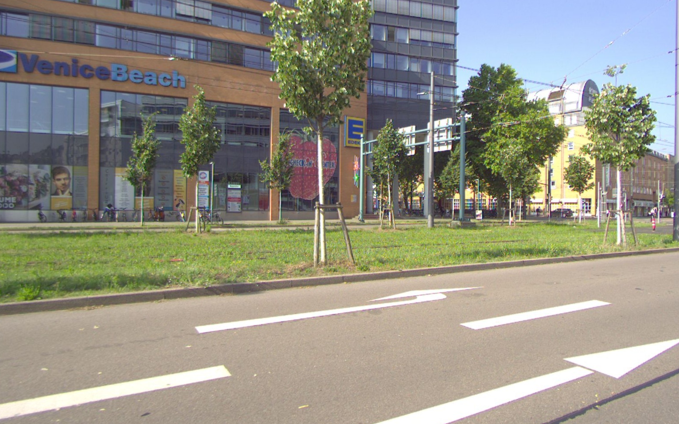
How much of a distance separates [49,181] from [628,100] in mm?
38194

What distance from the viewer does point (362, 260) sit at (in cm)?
915

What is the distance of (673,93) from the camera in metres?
16.9

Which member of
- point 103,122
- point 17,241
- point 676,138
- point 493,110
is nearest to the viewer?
point 17,241

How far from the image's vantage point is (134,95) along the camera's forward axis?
119 feet

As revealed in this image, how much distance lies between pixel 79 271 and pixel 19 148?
33.0 metres

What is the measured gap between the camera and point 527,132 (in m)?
54.3

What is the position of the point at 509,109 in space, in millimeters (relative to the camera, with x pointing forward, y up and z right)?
(59262, 13455, 23028)

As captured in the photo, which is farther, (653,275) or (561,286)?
(653,275)

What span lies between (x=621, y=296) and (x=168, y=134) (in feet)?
122

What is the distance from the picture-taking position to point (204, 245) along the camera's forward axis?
46.6 feet

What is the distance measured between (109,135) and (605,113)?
35.0 metres

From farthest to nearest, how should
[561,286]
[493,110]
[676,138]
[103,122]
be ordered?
1. [493,110]
2. [103,122]
3. [676,138]
4. [561,286]

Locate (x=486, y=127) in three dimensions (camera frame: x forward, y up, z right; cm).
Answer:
(5497, 1030, 1859)

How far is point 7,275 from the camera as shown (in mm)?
7619

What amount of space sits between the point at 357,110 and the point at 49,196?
29.2 m

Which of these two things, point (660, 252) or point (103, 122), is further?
point (103, 122)

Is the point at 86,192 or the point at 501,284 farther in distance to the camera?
the point at 86,192

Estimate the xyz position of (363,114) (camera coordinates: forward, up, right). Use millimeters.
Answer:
(46586, 10002, 2507)

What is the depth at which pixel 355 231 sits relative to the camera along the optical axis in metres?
21.1

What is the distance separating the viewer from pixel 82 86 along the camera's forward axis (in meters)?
35.6

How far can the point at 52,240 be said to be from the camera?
48.4 feet

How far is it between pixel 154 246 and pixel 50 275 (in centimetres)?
621
